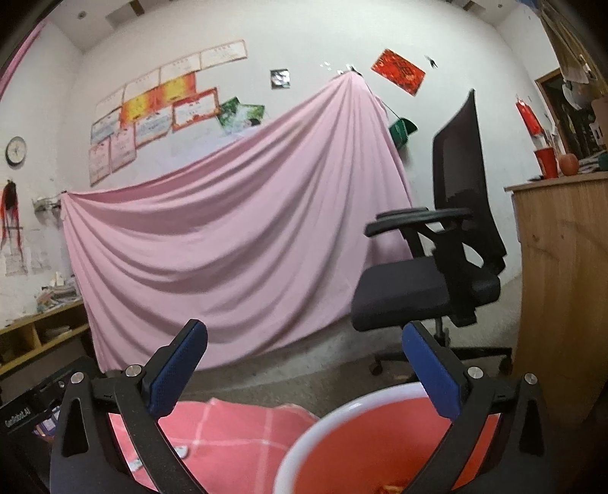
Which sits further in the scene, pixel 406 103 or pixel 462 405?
pixel 406 103

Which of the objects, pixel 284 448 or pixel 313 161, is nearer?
pixel 284 448

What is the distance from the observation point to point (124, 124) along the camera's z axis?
0.93 meters

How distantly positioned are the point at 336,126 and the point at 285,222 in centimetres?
53.5

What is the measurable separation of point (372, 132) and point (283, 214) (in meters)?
0.60

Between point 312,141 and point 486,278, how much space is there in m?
0.91

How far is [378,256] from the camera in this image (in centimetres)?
103.1

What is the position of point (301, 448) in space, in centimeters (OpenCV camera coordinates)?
(-0.1, 23.7, 21.1)

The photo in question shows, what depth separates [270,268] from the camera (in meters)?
1.00

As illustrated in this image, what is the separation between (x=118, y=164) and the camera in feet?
3.11

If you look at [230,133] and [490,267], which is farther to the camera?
[230,133]

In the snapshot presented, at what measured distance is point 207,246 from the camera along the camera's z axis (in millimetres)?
970

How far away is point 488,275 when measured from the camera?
18.51 inches

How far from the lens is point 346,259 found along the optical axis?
3.355ft

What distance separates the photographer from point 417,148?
1080 millimetres

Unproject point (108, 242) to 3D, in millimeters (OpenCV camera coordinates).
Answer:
(-996, -55, 892)

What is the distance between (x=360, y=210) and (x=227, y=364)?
37.21 inches
